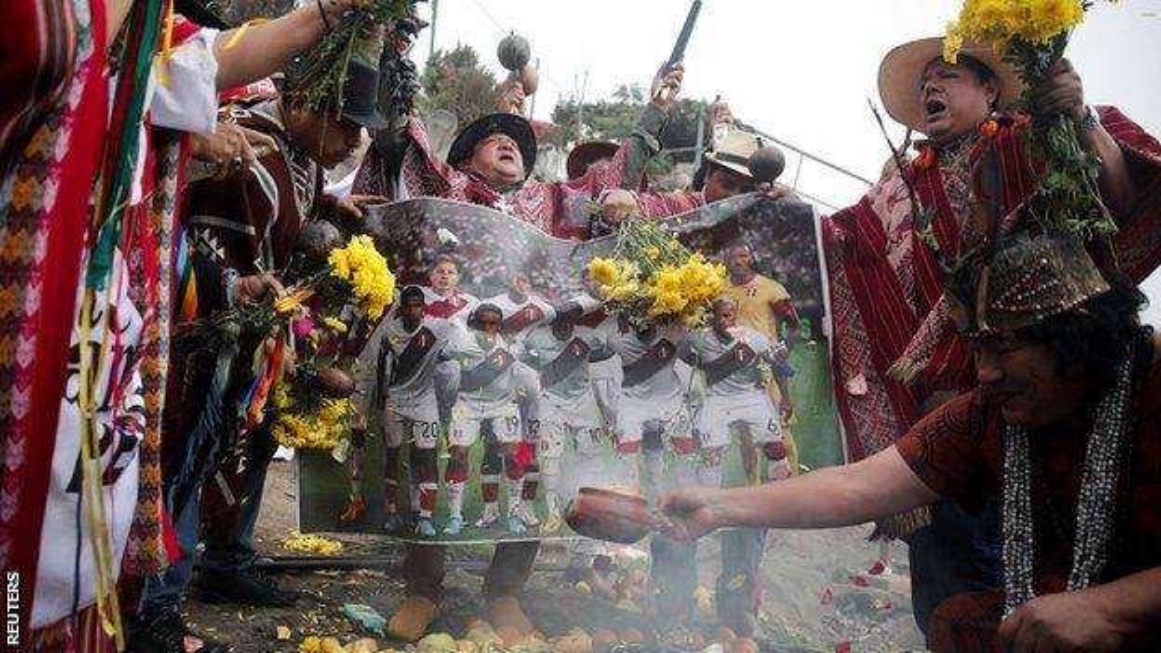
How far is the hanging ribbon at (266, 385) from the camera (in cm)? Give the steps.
Edge pixels: (281, 330), (253, 426)
Physical size ≈ 36.6 cm
Apparent size = √((281 − 253)² + (426 − 330)²) = 100 px
Focal length ≈ 910 px
Depth = focal length × physical size ÷ apparent size = 910 × 36.6 ÷ 100 = 333.1 cm
